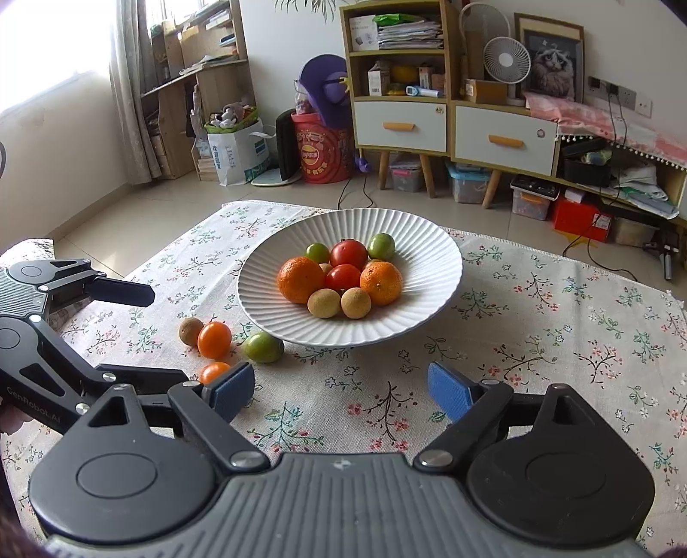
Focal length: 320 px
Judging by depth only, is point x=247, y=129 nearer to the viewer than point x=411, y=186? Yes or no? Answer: No.
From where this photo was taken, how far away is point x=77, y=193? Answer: 5.1 feet.
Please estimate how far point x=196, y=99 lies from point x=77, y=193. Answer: 3.7 feet.
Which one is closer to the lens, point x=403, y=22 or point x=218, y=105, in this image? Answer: Point x=403, y=22.
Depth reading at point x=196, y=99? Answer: 4.5 feet.
